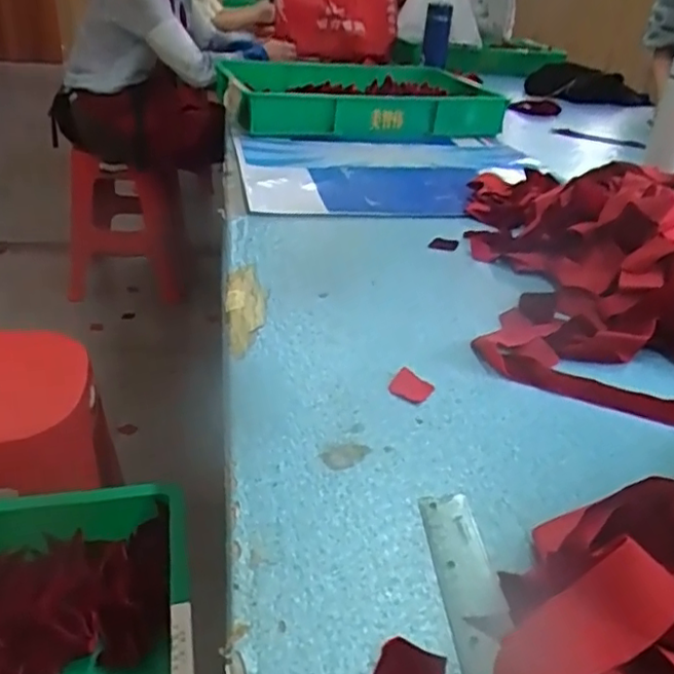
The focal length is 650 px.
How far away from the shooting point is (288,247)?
79.1 centimetres

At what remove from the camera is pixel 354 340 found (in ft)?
1.990

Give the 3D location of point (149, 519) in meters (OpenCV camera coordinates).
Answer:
(-0.186, 0.181, 0.647)

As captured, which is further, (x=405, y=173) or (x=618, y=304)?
(x=405, y=173)

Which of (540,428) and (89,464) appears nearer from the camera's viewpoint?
(540,428)

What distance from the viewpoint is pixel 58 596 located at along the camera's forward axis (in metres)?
0.598

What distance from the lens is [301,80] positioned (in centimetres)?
142.9

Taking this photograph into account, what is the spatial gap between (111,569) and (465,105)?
1023 millimetres

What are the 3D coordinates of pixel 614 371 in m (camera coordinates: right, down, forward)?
(0.251, 0.031, 0.590)

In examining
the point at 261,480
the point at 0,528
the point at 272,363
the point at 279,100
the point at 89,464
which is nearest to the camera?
the point at 261,480

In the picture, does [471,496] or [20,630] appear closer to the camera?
[471,496]

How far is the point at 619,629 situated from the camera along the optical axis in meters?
0.299

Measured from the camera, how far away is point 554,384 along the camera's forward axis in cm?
56.4

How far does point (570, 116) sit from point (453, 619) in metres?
1.730

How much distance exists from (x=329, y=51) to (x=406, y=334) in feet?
5.569

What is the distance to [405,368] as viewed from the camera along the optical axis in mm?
564

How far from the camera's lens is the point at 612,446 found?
1.605 feet

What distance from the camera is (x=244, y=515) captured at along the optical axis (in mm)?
404

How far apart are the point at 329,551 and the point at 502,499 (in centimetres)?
12.8

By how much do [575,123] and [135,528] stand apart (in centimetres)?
165.2

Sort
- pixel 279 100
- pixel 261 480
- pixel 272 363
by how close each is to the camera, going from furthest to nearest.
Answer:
pixel 279 100, pixel 272 363, pixel 261 480

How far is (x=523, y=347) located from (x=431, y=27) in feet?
3.831

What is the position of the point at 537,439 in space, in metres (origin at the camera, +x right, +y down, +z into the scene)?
(0.152, 0.078, 0.494)
